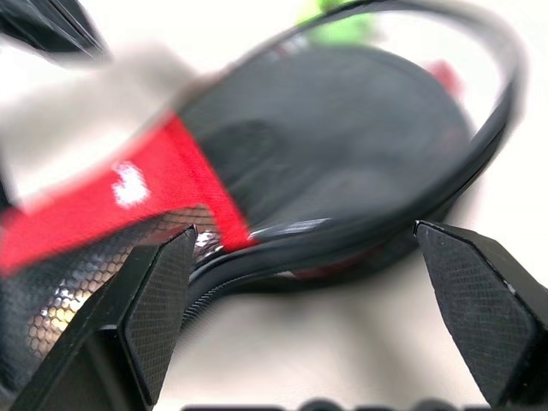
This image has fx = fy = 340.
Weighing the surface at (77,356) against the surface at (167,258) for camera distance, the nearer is the surface at (77,356).
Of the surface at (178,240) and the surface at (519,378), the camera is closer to the surface at (519,378).
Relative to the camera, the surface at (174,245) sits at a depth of 0.083 m.
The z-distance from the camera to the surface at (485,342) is 0.072 m.
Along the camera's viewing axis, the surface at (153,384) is 0.070 m out.
